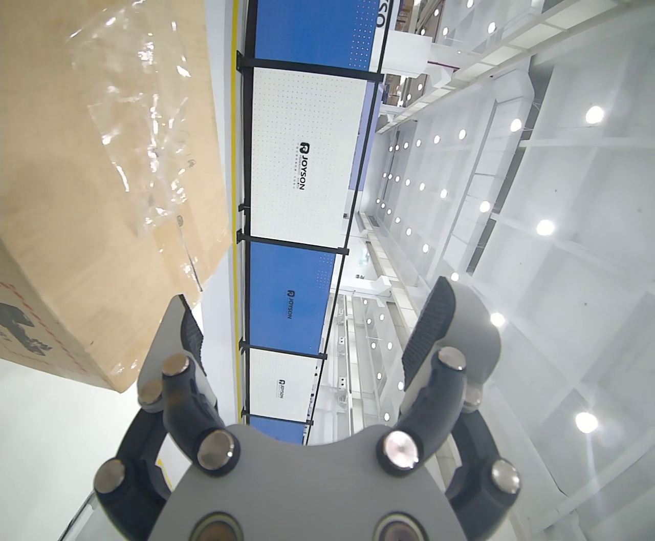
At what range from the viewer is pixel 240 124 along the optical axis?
7.221 feet

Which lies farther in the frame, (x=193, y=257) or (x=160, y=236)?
(x=193, y=257)

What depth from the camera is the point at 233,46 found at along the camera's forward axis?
181.4cm

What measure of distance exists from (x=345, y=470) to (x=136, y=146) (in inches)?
8.89

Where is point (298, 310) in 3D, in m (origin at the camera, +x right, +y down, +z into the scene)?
(-0.263, 0.458, 3.010)

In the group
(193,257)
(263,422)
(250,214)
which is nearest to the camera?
(193,257)

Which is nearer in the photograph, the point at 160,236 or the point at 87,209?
the point at 87,209

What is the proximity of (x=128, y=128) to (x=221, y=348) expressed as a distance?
2.86 meters

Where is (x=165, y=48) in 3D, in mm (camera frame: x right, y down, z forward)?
(-118, -174, 176)

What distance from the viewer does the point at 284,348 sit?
3262 millimetres

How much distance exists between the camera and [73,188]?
136 mm

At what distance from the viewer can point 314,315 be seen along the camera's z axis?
302.1cm

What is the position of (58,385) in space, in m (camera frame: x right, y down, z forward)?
(-0.336, 0.141, 0.306)

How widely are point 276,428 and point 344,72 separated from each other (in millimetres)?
4580

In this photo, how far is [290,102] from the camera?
2076 millimetres

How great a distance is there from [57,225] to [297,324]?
303.8 cm

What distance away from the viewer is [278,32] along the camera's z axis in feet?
6.09

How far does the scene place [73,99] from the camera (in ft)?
0.40

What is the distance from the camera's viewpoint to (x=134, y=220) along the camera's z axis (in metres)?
0.19

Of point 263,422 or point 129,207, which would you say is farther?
point 263,422

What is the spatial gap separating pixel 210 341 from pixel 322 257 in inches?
54.21

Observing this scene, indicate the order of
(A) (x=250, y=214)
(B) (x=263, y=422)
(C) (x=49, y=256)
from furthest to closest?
1. (B) (x=263, y=422)
2. (A) (x=250, y=214)
3. (C) (x=49, y=256)

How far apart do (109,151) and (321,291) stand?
2.75 metres
